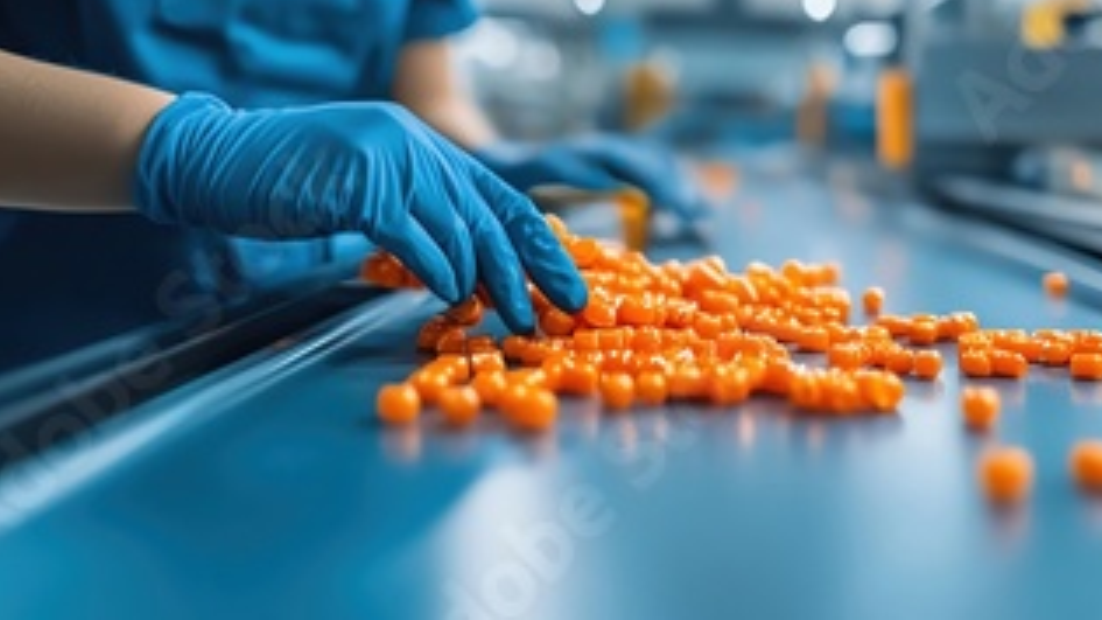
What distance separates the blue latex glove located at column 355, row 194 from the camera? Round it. 0.66 metres
